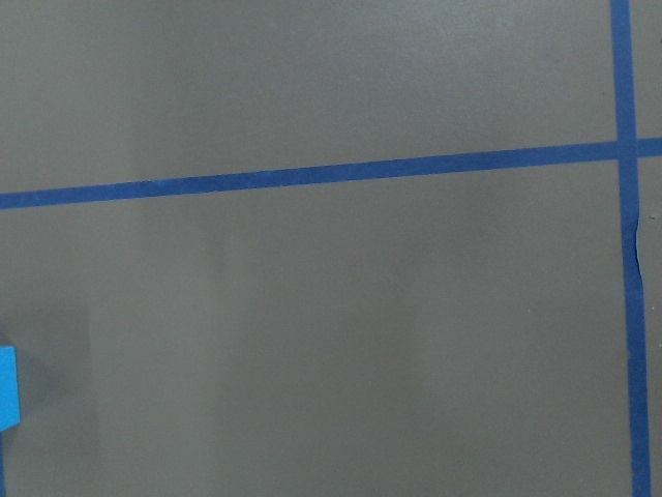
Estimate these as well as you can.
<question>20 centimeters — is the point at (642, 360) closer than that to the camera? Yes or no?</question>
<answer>No</answer>
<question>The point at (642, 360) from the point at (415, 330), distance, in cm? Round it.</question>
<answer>Around 13 centimeters</answer>
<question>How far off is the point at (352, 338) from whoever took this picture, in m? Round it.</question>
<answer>Around 0.28 meters</answer>
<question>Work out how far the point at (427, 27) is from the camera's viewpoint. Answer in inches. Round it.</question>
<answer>Around 11 inches</answer>
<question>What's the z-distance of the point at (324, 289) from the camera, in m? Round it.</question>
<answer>Around 0.28 meters</answer>
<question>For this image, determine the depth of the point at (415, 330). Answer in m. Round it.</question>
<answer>Around 0.28 meters</answer>
